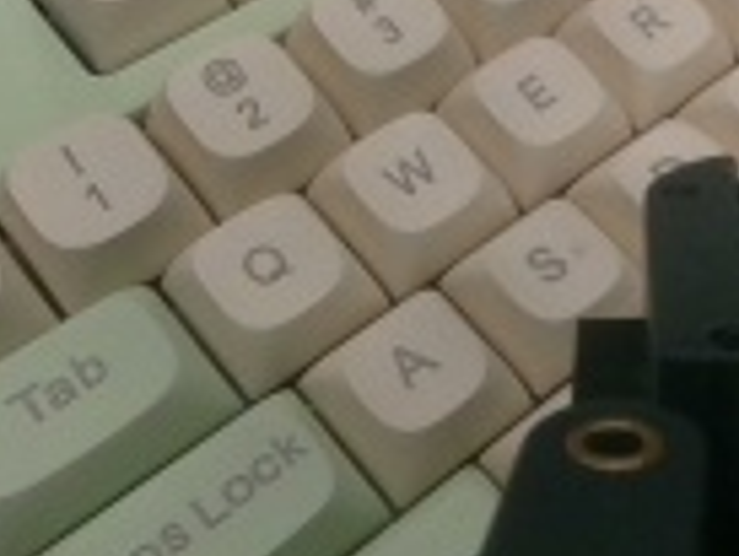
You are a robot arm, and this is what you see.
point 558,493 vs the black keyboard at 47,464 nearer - not visible
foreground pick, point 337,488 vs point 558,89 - point 337,488
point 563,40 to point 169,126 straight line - 5 cm
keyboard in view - yes
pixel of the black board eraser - not in this picture
